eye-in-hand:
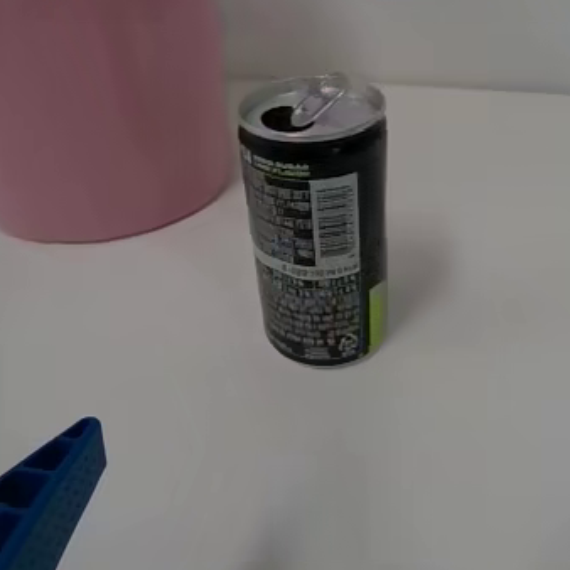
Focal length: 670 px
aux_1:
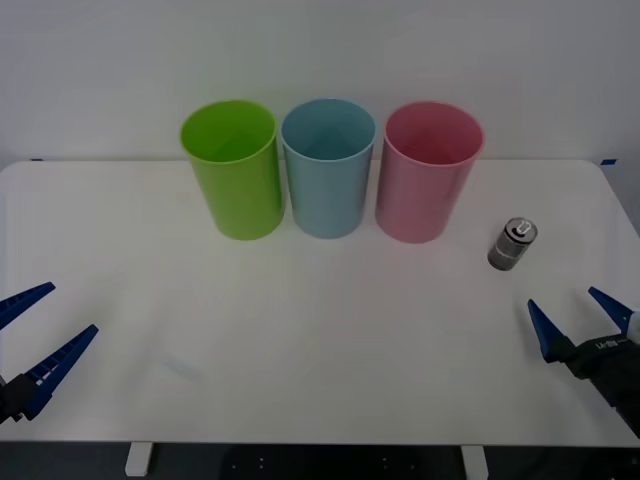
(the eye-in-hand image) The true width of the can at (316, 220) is 49 millimeters.
